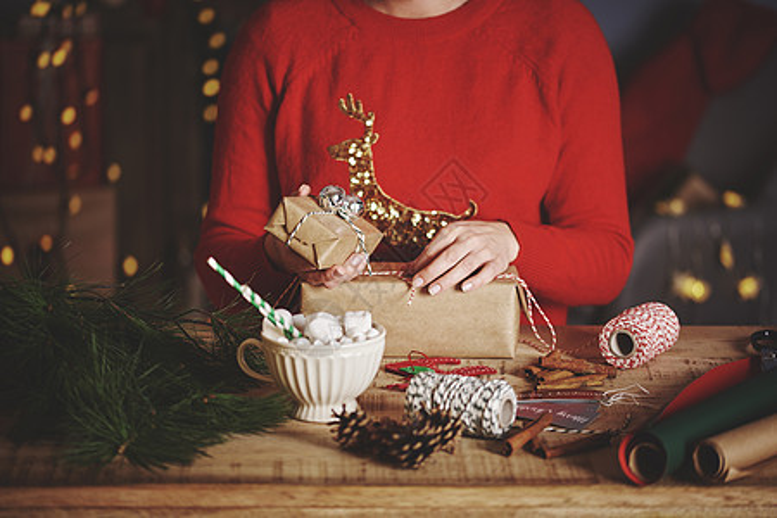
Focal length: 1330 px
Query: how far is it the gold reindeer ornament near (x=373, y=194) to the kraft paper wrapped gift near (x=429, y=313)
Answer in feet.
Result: ~0.5 ft
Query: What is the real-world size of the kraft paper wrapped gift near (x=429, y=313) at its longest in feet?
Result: 0.7 ft end to end.
